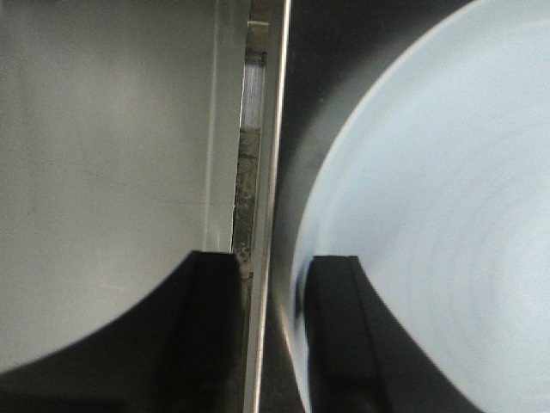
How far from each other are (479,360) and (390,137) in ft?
0.259

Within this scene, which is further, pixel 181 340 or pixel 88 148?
pixel 88 148

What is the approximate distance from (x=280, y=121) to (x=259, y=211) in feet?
0.093

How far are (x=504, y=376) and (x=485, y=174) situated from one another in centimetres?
6.8

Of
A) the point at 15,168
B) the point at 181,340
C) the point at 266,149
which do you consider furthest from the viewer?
the point at 15,168

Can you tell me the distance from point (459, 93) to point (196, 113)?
76.9 centimetres

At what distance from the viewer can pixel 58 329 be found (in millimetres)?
885

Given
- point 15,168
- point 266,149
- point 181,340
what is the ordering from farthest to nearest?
1. point 15,168
2. point 266,149
3. point 181,340

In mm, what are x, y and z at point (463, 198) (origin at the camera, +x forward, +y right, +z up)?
(134, 62, -3)

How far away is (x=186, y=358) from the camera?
76 millimetres

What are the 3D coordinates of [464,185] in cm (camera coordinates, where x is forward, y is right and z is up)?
(13.3, 6.2, 0.1)

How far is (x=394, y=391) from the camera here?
6.4 centimetres

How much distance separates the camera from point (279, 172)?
125mm

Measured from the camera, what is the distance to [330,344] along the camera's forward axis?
7.7cm

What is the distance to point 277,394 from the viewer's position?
132mm

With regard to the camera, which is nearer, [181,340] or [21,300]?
[181,340]

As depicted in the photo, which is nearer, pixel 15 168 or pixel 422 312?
pixel 422 312

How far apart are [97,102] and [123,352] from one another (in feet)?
2.854

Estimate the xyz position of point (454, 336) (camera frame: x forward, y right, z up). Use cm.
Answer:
(13.7, 6.1, -4.8)

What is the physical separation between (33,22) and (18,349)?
0.651 meters

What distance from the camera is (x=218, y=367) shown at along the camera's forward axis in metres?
0.075

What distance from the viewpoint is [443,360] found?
0.137m

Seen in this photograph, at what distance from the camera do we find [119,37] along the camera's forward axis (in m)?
0.853
